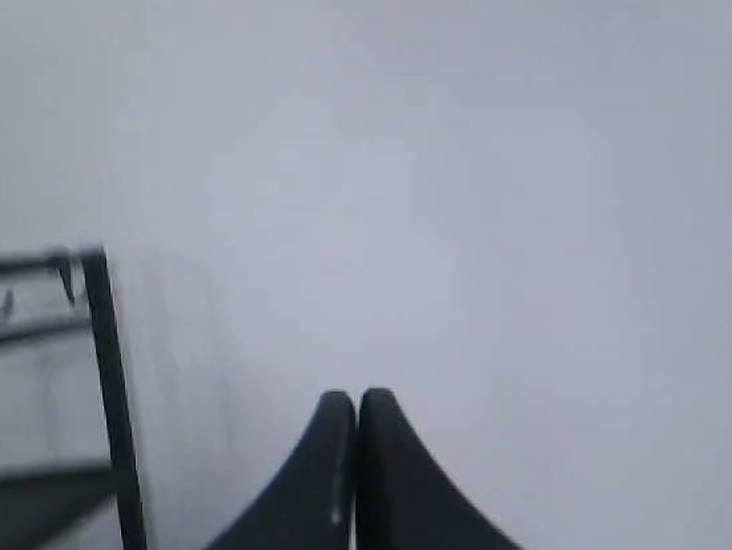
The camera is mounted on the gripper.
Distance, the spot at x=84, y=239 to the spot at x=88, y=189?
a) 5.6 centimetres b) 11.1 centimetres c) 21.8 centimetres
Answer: a) 5.6 centimetres
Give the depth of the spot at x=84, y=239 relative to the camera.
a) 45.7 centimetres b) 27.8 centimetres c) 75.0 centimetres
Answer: c) 75.0 centimetres
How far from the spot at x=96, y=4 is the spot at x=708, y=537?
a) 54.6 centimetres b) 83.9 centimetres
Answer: b) 83.9 centimetres
